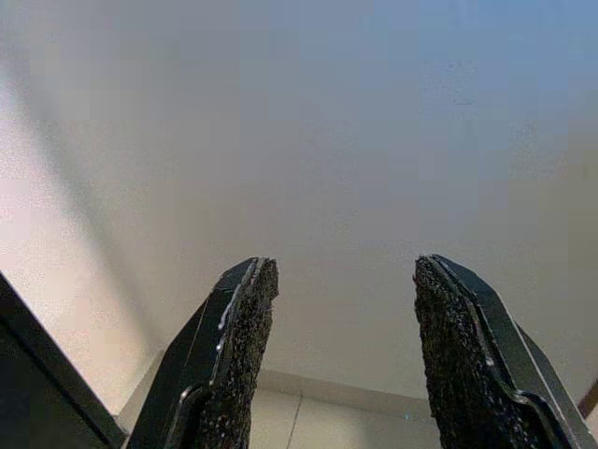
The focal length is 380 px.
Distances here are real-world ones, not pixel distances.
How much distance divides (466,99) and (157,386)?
1.555 ft

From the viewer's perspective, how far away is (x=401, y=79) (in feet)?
1.492

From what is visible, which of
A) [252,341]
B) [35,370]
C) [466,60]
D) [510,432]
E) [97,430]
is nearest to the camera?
[510,432]

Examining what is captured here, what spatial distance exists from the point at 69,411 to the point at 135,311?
22.3cm

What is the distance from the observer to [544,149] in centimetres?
46.1

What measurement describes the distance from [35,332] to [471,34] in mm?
823

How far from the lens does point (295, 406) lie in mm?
922

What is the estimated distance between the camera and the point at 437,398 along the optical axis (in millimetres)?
89

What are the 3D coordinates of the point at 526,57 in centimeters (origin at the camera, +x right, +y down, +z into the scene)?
(23.6, -18.5, 41.2)

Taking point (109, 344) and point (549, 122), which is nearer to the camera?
point (549, 122)

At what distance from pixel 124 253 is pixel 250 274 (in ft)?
2.563

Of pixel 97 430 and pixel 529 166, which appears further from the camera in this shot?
pixel 97 430

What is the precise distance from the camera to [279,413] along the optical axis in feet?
2.993

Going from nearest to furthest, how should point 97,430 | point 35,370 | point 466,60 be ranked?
point 466,60, point 35,370, point 97,430

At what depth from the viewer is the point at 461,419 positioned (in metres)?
0.076

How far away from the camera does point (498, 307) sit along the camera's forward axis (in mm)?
79

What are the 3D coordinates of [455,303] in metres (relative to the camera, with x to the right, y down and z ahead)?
(0.033, 0.016, 0.085)

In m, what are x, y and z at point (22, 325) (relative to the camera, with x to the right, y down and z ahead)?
(-0.490, 0.163, 0.685)

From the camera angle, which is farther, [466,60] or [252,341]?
[466,60]

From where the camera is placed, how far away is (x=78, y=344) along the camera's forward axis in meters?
0.797

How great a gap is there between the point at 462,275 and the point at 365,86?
42.4cm

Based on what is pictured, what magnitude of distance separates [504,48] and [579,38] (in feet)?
0.221

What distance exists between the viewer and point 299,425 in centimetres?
89.5
